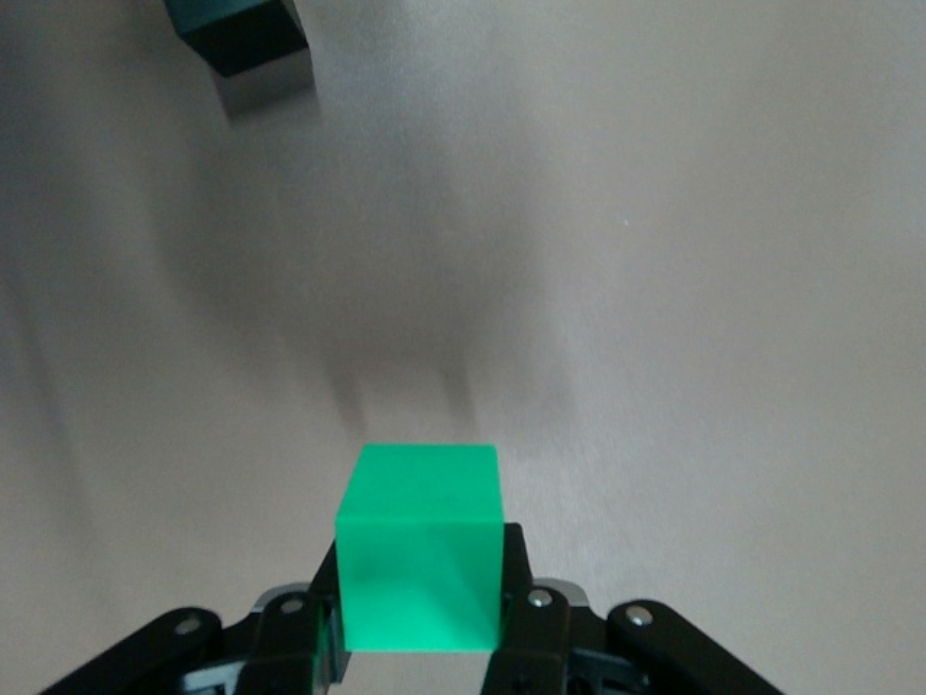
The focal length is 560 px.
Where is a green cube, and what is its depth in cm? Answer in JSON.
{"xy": [420, 559], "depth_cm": 11.3}
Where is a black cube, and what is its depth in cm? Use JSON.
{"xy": [239, 44], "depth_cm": 18.9}
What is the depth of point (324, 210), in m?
0.21
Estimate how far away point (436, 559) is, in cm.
11.3
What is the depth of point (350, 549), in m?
0.11
